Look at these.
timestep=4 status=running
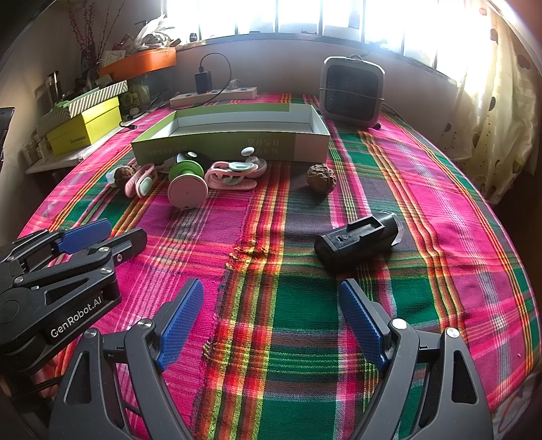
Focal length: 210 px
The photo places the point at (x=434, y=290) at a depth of 11.2 cm.
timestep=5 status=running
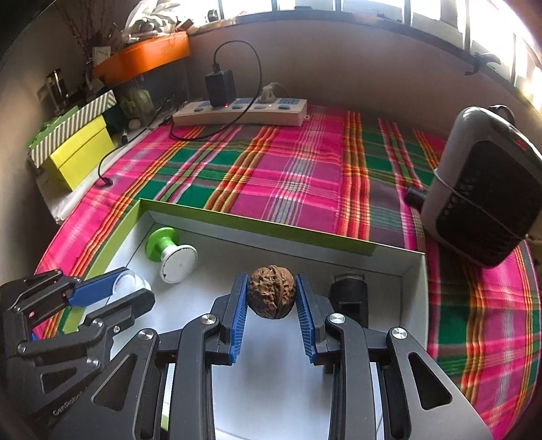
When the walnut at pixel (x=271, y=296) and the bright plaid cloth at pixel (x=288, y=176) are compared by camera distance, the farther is the bright plaid cloth.
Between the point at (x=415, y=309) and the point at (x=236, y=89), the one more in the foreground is the point at (x=415, y=309).
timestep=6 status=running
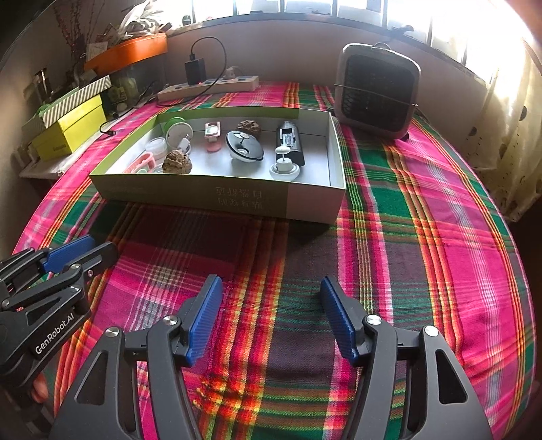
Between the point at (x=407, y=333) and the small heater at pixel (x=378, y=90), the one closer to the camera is the point at (x=407, y=333).
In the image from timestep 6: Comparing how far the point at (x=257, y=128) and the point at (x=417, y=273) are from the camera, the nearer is the point at (x=417, y=273).
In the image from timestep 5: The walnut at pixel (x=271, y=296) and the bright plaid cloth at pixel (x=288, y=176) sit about 15.1 cm from each other.
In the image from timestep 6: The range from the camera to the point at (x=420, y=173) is 20.4 cm.
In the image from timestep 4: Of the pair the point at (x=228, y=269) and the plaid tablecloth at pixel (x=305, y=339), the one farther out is the point at (x=228, y=269).
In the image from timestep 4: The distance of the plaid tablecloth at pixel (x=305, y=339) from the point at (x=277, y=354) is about 1.7 cm.
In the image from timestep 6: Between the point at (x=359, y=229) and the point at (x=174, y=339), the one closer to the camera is the point at (x=174, y=339).
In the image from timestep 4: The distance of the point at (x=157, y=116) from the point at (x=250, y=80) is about 33.5 cm.
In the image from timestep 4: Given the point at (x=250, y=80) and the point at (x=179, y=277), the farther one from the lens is the point at (x=250, y=80).
